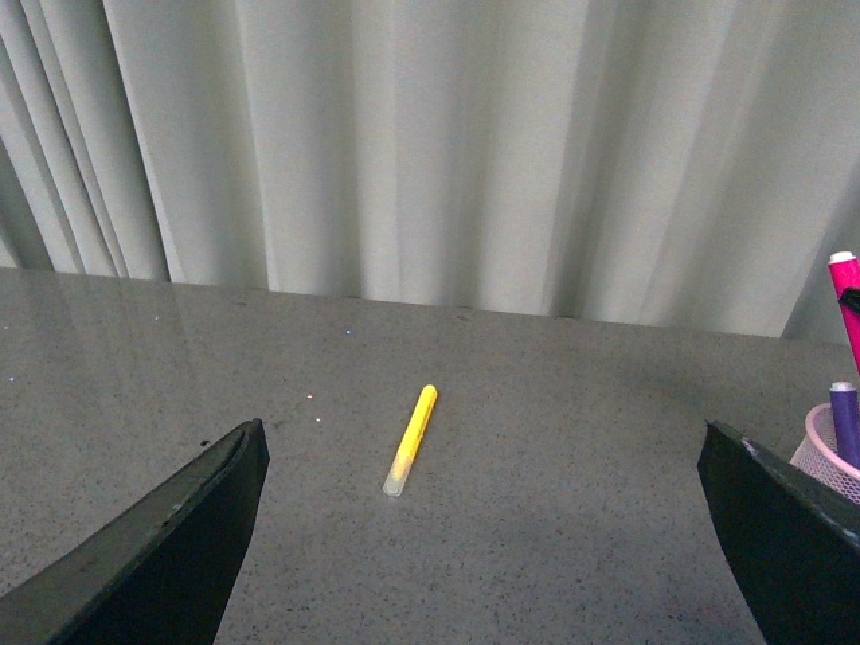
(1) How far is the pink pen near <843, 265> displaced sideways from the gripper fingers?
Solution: 23.7 cm to the right
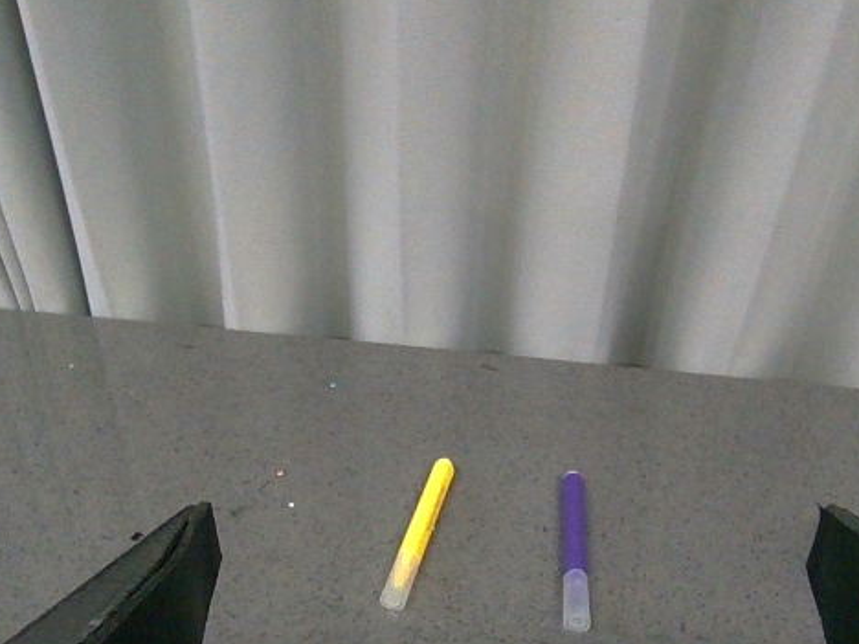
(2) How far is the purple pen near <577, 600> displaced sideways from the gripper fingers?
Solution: 7.2 cm to the right
